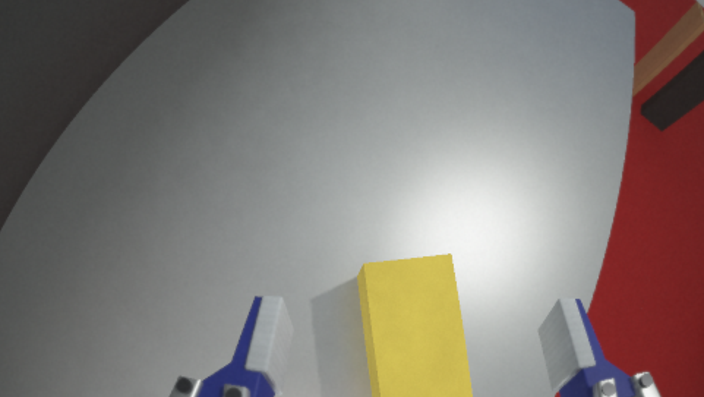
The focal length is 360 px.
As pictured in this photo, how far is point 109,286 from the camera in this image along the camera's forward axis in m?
0.266

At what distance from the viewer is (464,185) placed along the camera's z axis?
317 millimetres

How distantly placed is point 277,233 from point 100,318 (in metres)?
0.184

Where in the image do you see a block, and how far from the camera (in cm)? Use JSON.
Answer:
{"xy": [416, 353], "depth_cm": 20.7}

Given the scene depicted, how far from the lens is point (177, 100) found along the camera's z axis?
0.332 m

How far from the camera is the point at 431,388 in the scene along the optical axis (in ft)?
0.655

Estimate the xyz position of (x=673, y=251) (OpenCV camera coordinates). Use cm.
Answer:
(153.1, 25.4, 123.0)

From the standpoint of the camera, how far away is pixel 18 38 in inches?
10.22

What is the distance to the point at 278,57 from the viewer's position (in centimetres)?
35.5

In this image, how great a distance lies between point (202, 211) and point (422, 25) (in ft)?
1.021

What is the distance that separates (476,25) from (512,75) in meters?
0.083

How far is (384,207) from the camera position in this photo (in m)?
0.305

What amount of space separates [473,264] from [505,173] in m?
0.097

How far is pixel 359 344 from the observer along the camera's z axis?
0.266 m

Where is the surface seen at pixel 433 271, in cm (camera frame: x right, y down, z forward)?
(5.2, 4.7, 22.6)
